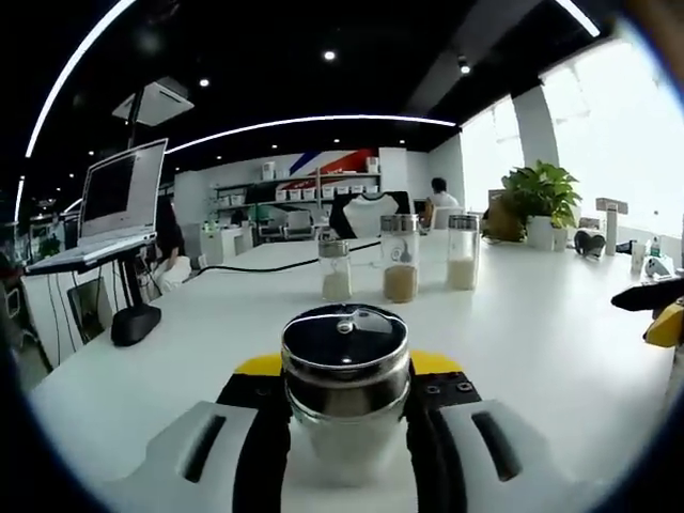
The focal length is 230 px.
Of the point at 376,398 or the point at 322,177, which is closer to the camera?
the point at 376,398

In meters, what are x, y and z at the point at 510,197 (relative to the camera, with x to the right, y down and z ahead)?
(0.669, -0.241, 0.742)

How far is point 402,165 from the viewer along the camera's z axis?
15.933ft

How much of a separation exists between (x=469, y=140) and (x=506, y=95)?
56.44 inches

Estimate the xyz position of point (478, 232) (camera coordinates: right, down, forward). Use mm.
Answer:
(206, -36, 319)

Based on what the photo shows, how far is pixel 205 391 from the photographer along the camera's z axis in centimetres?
12.6

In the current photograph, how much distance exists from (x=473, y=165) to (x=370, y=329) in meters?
4.327

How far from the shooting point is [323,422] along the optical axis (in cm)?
6.7

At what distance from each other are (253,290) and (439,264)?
1.382 ft

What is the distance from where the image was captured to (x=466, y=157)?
3592mm

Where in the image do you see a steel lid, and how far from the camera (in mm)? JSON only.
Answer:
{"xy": [345, 385], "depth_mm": 61}

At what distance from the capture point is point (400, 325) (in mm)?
81

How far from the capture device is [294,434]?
0.103m

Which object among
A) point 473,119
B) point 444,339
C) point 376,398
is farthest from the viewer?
point 473,119

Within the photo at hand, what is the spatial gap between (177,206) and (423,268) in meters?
6.441

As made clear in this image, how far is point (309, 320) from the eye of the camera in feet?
0.278

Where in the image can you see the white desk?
(535, 342)

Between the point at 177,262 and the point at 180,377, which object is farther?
the point at 177,262

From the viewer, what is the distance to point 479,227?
319 mm
